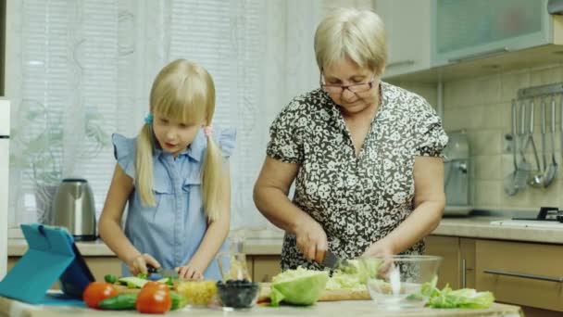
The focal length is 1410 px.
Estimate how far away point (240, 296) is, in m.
2.799
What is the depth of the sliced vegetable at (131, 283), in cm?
292.3
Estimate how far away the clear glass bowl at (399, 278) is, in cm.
286.3
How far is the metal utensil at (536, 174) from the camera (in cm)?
479.2
